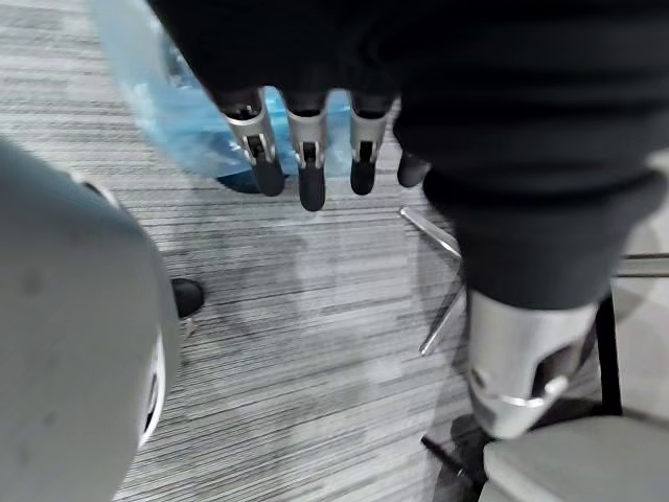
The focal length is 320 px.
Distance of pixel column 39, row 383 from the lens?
Estimated at 4.2 in.
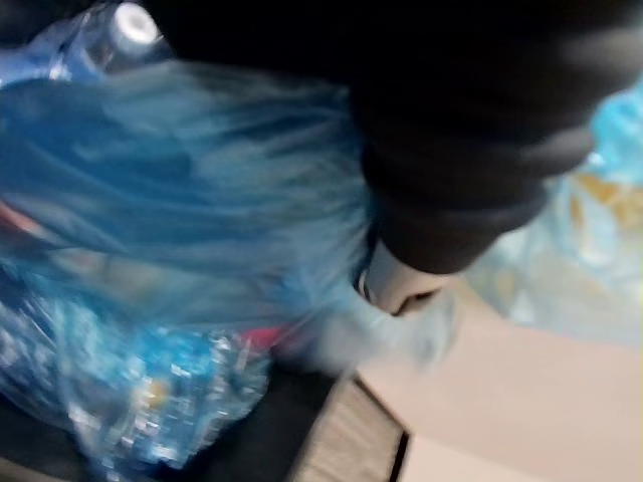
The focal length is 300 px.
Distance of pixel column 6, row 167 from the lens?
Estimated at 4.5 in.
